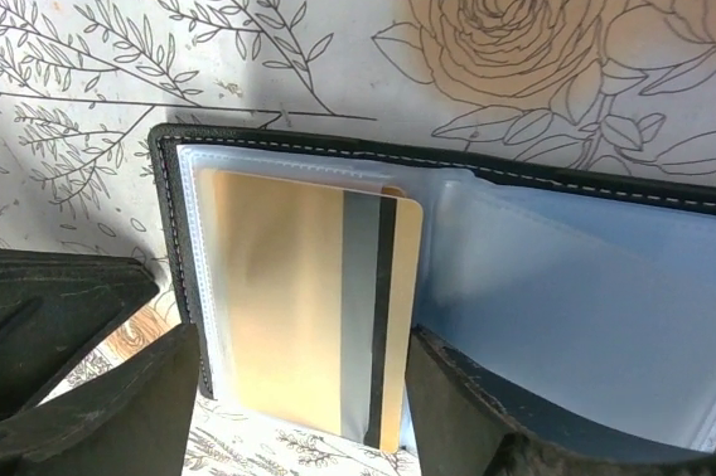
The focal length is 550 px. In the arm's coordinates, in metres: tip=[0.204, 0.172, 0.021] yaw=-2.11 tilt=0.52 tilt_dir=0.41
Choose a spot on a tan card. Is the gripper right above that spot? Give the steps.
Tan card: at (306, 302)
Where the gripper would land: (305, 330)
Gap right in the picture ≈ 0.000 m
Gap up in the picture ≈ 0.009 m
Picture right, in the arm's axes = (cos(yaw), sin(yaw)) = (cos(-2.11), sin(-2.11)) = (-0.513, -0.858)
Picture up, in the arm's axes = (-sin(yaw), cos(yaw)) = (0.858, -0.513)
Move = gap right × picture right + gap up × picture up = 0.000 × (-0.513, -0.858) + 0.009 × (0.858, -0.513) = (0.008, -0.005) m
New position = tip + move = (0.204, 0.172) + (0.008, -0.005) = (0.212, 0.167) m
Length of the move = √(0.008² + (-0.005)²) = 0.009 m
Lined up (within 0.02 m)? 0.009 < 0.02, so yes
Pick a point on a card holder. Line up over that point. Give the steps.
Card holder: at (521, 173)
Where the gripper would land: (305, 330)
Gap right in the picture ≈ 0.046 m
Gap up in the picture ≈ 0.050 m
Picture right, in the arm's axes = (cos(yaw), sin(yaw)) = (cos(-2.11), sin(-2.11)) = (-0.513, -0.858)
Picture up, in the arm's axes = (-sin(yaw), cos(yaw)) = (0.858, -0.513)
Move = gap right × picture right + gap up × picture up = 0.046 × (-0.513, -0.858) + 0.050 × (0.858, -0.513) = (0.019, -0.065) m
New position = tip + move = (0.204, 0.172) + (0.019, -0.065) = (0.223, 0.107) m
Length of the move = √(0.019² + (-0.065)²) = 0.068 m
Lined up before the move (within 0.02 m)? 0.068 ≥ 0.02, so no
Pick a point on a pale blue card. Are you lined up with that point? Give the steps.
Pale blue card: at (596, 326)
Where the gripper would land: (305, 330)
Gap right in the picture ≈ 0.069 m
Gap up in the picture ≈ 0.019 m
Picture right, in the arm's axes = (cos(yaw), sin(yaw)) = (cos(-2.11), sin(-2.11)) = (-0.513, -0.858)
Picture up, in the arm's axes = (-sin(yaw), cos(yaw)) = (0.858, -0.513)
Move = gap right × picture right + gap up × picture up = 0.069 × (-0.513, -0.858) + 0.019 × (0.858, -0.513) = (-0.019, -0.069) m
New position = tip + move = (0.204, 0.172) + (-0.019, -0.069) = (0.185, 0.103) m
Length of the move = √((-0.019)² + (-0.069)²) = 0.072 m
Lined up (within 0.02 m)? 0.072 ≥ 0.02, so no
